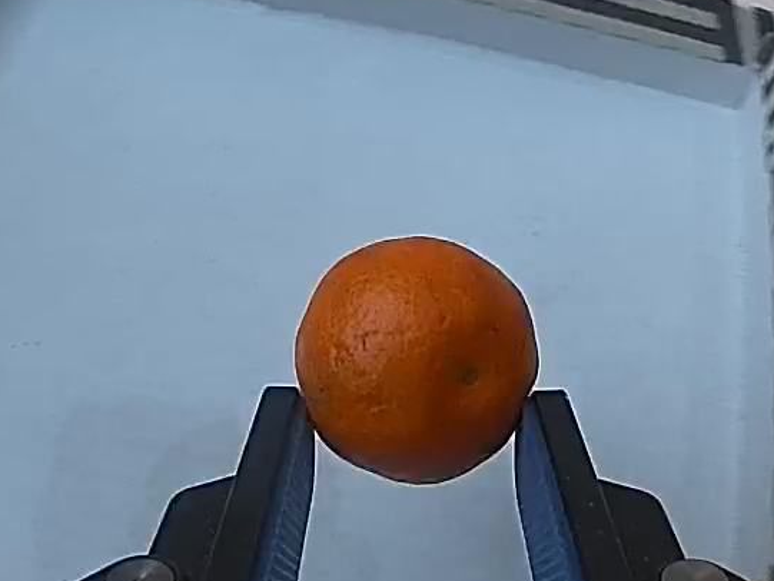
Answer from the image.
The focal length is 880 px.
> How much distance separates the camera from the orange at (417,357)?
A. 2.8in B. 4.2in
B
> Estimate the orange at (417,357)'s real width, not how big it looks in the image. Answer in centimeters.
3.1cm
